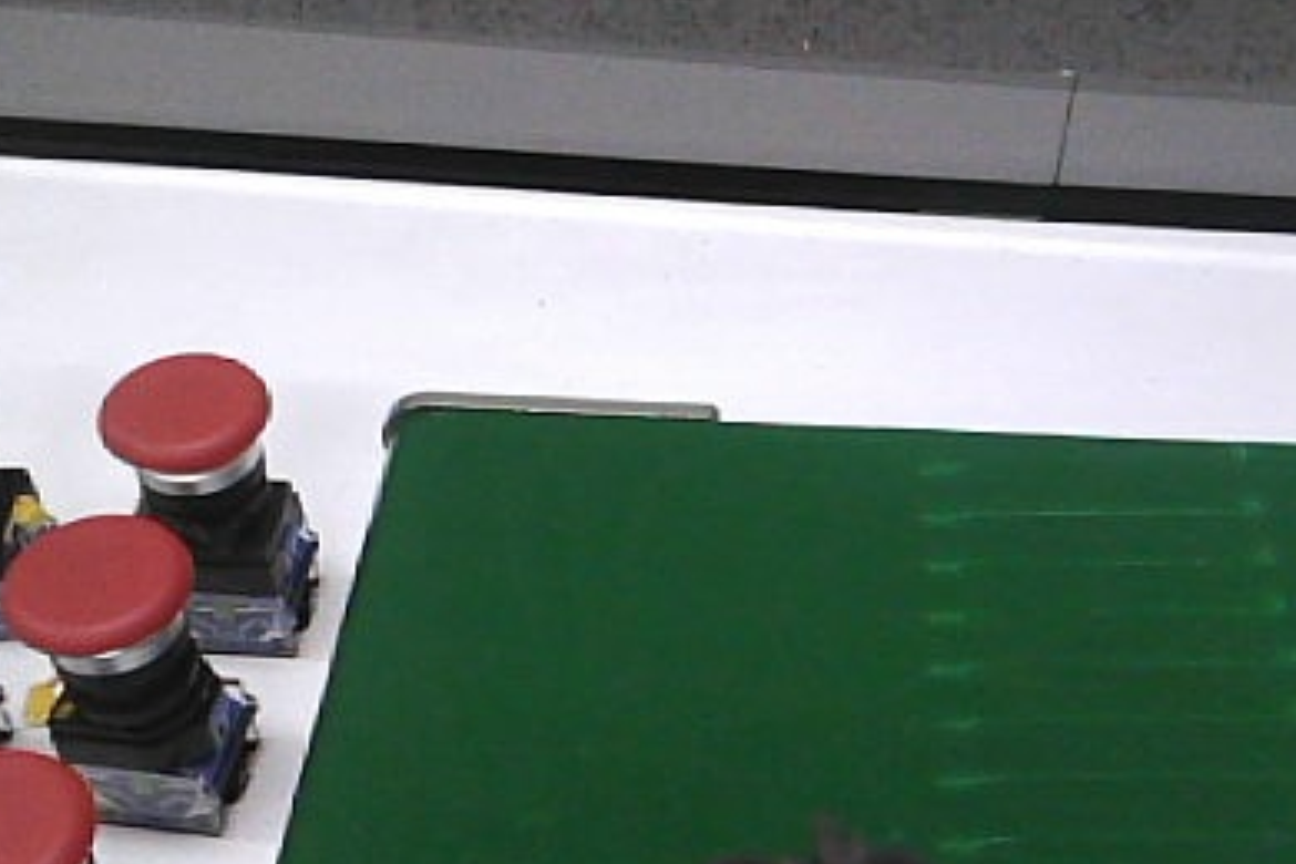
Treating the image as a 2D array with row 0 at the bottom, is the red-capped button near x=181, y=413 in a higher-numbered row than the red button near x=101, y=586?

yes

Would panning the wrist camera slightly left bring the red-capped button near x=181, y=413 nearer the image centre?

yes

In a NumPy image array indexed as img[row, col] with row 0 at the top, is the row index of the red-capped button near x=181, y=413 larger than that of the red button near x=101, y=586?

no

